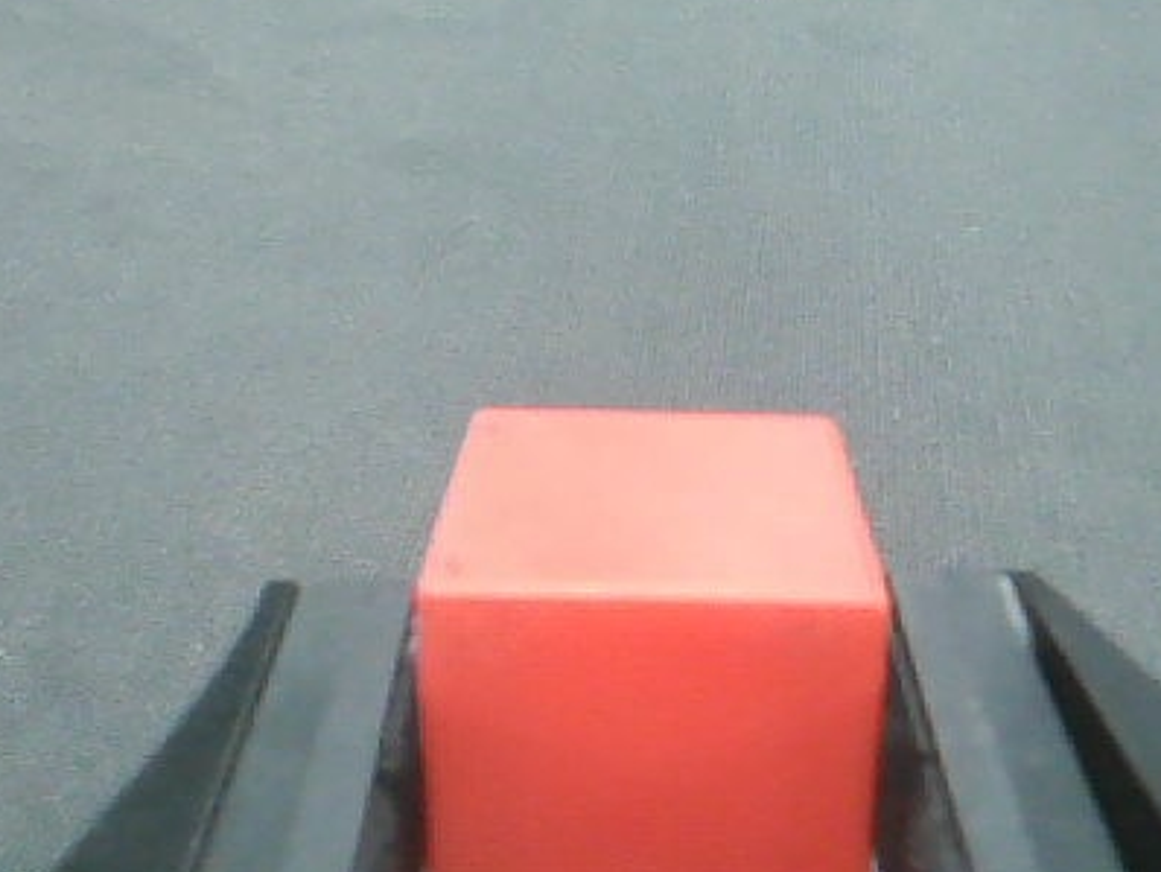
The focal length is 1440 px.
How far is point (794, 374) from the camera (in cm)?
49.1
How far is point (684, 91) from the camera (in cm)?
66.9
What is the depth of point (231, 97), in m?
0.64
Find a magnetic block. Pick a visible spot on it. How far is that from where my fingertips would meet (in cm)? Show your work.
Where the fingertips would meet: pixel (632, 642), depth ~ 12.0 cm
Magnetic block: pixel (654, 608), depth ~ 10.5 cm
Ahead = object depth - fingertip depth = 10.5 - 12.0 = -1.5 cm
Right of the fingertips ~ 0.2 cm
Down from the fingertips ~ -0.6 cm
Straight-line distance = sqrt(ahead**2 + right**2 + down**2) = sqrt((-1.5)**2 + 0.2**2 + (-0.6)**2) = 1.6 cm
